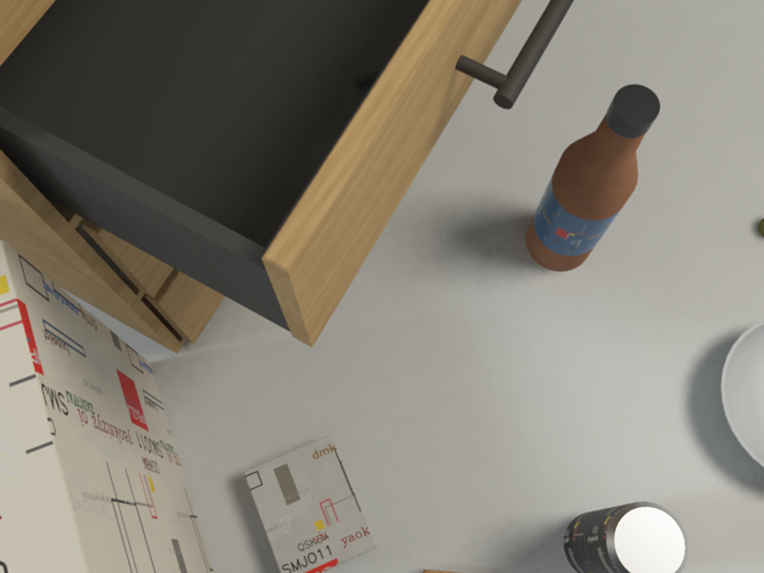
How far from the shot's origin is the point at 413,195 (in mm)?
734

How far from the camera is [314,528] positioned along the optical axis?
0.61m

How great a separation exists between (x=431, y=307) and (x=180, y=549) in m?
0.29

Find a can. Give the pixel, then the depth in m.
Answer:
[627,540], 0.507 m

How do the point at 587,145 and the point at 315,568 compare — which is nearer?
the point at 587,145

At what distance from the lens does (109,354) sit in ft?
1.80

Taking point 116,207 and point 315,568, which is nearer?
point 116,207

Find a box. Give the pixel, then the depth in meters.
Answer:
(310,509), 0.614 meters

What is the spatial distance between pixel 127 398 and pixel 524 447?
323 millimetres

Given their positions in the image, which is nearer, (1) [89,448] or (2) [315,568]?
(1) [89,448]

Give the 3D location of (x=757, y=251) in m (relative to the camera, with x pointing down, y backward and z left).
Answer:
(-0.032, -0.717, -0.344)

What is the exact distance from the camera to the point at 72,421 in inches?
16.43

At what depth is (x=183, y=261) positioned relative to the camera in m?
0.40

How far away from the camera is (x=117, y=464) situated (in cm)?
47.0

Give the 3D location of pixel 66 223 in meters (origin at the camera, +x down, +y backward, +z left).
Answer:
(-0.035, -0.431, 0.173)

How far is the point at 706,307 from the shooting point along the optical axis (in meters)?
0.70

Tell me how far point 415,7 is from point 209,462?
1.305 feet

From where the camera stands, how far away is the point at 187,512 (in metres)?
0.61

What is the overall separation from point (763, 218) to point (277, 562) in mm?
525
